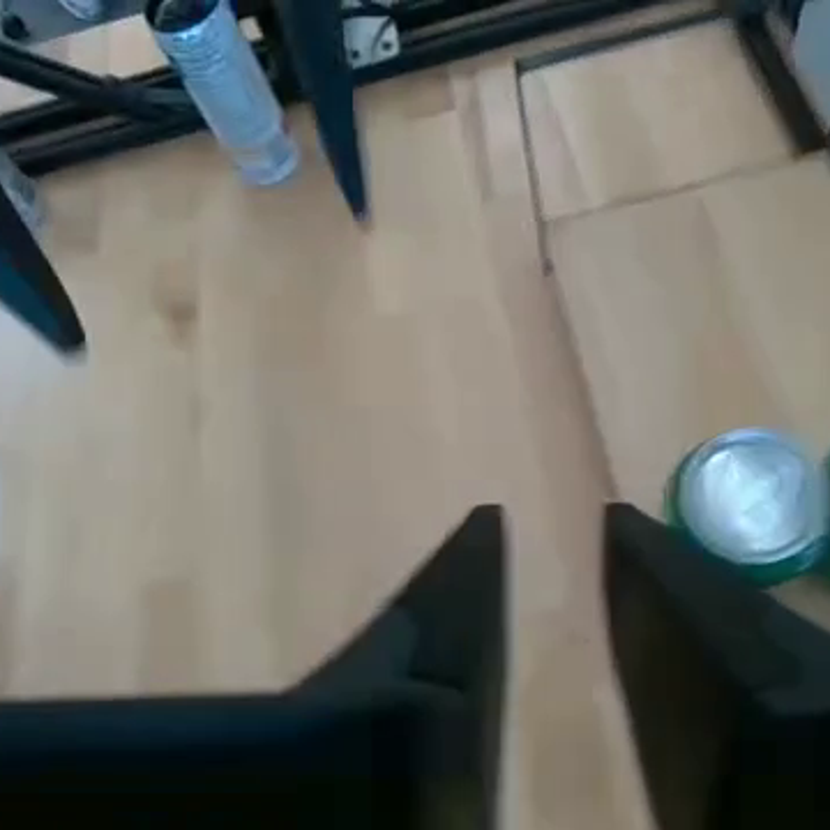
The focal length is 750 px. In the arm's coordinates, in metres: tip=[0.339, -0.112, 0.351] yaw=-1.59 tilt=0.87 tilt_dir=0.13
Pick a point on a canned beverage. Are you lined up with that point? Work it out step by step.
Canned beverage: pixel (750, 487)
Going straight down, the gripper lands at: (606, 744)
Gap right in the image ≈ 0.066 m
Gap up in the image ≈ 0.079 m
Image right, in the arm's axes = (cos(yaw), sin(yaw)) = (cos(-1.59), sin(-1.59)) = (-0.019, -1.000)
Image up, in the arm's axes = (-sin(yaw), cos(yaw)) = (1.000, -0.019)
Move = gap right × image right + gap up × image up = 0.066 × (-0.019, -1.000) + 0.079 × (1.000, -0.019) = (0.078, -0.068) m
Target = tip + move = (0.339, -0.112) + (0.078, -0.068) = (0.417, -0.180) m
Distance to move = √(0.078² + (-0.068)²) = 0.103 m
Lined up (within 0.02 m)? 0.103 ≥ 0.02, so no
